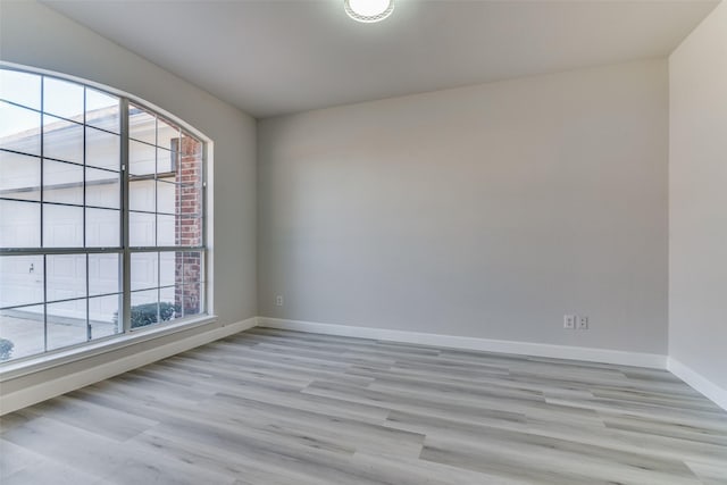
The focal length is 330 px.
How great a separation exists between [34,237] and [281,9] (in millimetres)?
2276

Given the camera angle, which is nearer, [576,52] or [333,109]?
[576,52]

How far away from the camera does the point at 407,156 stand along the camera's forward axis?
3512 mm

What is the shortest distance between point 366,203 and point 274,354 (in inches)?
71.9

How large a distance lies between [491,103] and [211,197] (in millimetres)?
3052

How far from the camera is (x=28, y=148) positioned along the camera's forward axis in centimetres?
222

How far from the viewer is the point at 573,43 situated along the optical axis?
2562 millimetres

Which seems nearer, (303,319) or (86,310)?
(86,310)

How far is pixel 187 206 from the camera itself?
137 inches

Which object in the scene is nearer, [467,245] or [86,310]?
[86,310]

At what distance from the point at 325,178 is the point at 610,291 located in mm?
3034

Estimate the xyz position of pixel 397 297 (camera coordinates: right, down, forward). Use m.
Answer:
(0.36, 0.59, 3.56)

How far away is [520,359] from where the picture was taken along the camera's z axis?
3.00 m

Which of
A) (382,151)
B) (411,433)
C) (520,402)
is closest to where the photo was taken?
(411,433)

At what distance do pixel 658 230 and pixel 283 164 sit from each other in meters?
3.81

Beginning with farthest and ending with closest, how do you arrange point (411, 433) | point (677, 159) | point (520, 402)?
point (677, 159) > point (520, 402) > point (411, 433)

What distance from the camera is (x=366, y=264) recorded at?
368 cm

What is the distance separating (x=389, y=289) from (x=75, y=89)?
3170 millimetres

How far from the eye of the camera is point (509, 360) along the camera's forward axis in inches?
117

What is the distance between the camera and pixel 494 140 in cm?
321

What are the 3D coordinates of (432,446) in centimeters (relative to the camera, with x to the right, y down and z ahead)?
(36, 107, 172)

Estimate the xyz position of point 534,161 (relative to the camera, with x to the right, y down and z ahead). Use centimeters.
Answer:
(161, -76, 309)

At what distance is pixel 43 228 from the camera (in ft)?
7.49
